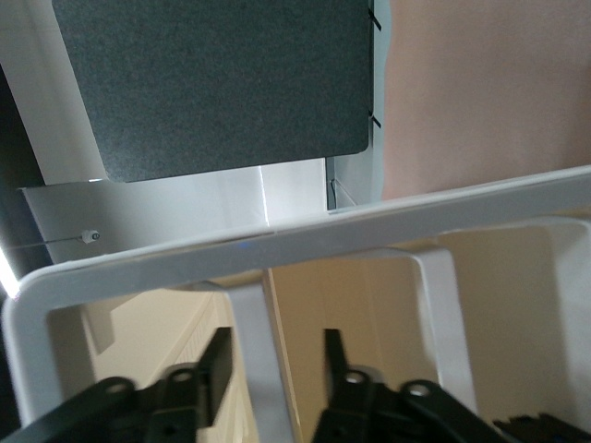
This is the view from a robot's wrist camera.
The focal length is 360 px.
The point at <572, 78> appears at a camera distance of 24.0 centimetres.
The point at <480, 218> appears at a camera distance of 12.0 centimetres.
The point at <18, 291> appears at a camera distance of 10.4 centimetres.
The point at <281, 255> appears at a camera distance of 11.2 centimetres.
The point at <295, 270> appears at a camera distance of 19.2 centimetres.
The point at <469, 399> appears at a camera distance of 12.8 centimetres.
